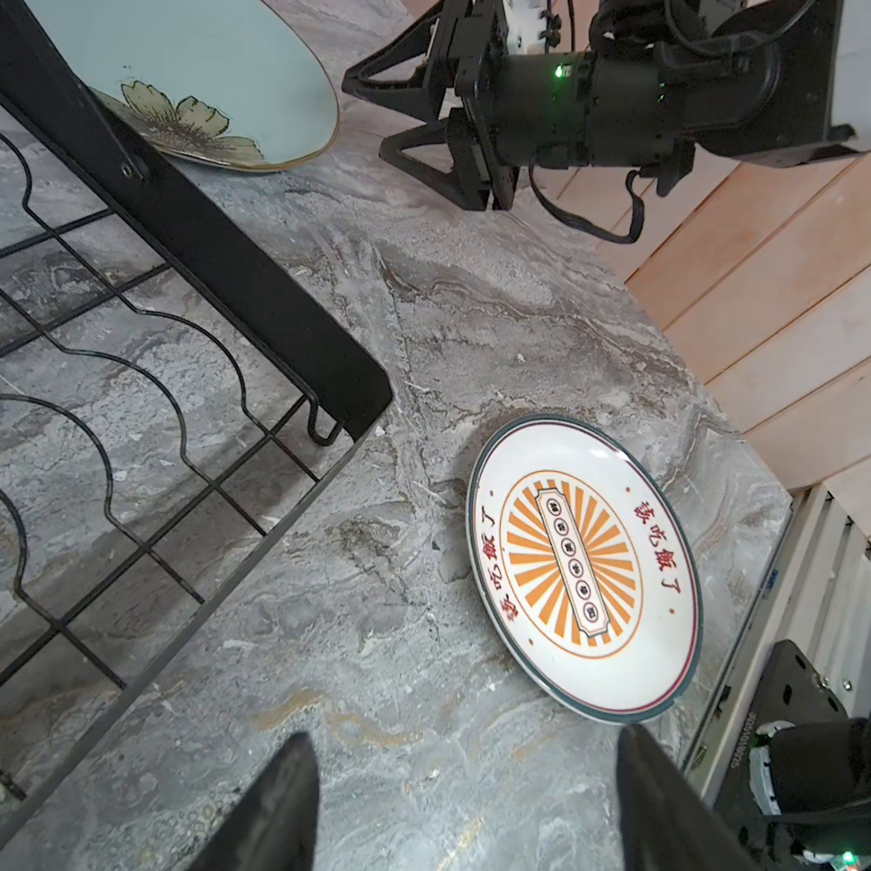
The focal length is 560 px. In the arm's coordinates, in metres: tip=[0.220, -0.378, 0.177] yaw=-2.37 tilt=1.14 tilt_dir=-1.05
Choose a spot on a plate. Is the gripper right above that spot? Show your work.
Plate: pixel (584, 571)
Where the gripper would land: (255, 818)
Gap right in the picture ≈ 0.174 m
Gap up in the picture ≈ 0.124 m
Picture right, in the arm's axes = (cos(yaw), sin(yaw)) = (cos(-2.37), sin(-2.37)) = (-0.717, -0.697)
Picture up, in the arm's axes = (-sin(yaw), cos(yaw)) = (0.697, -0.717)
Move = gap right * picture right + gap up * picture up = 0.174 * (-0.717, -0.697) + 0.124 * (0.697, -0.717) = (-0.038, -0.210) m
Goal = tip + move = (0.220, -0.378) + (-0.038, -0.210) = (0.182, -0.588) m
Length of the move = sqrt((-0.038)^2 + (-0.210)^2) = 0.213 m
Lined up (within 0.02 m)? 0.213 >= 0.02, so no
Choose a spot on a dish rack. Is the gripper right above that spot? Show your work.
Dish rack: pixel (27, 401)
Where the gripper would land: (255, 818)
Gap right in the picture ≈ -0.117 m
Gap up in the picture ≈ 0.125 m
Picture right, in the arm's axes = (cos(yaw), sin(yaw)) = (cos(-2.37), sin(-2.37)) = (-0.717, -0.697)
Picture up, in the arm's axes = (-sin(yaw), cos(yaw)) = (0.697, -0.717)
Move = gap right * picture right + gap up * picture up = -0.117 * (-0.717, -0.697) + 0.125 * (0.697, -0.717) = (0.171, -0.008) m
Goal = tip + move = (0.220, -0.378) + (0.171, -0.008) = (0.391, -0.386) m
Length of the move = sqrt(0.171^2 + (-0.008)^2) = 0.171 m
Lined up (within 0.02 m)? 0.171 >= 0.02, so no
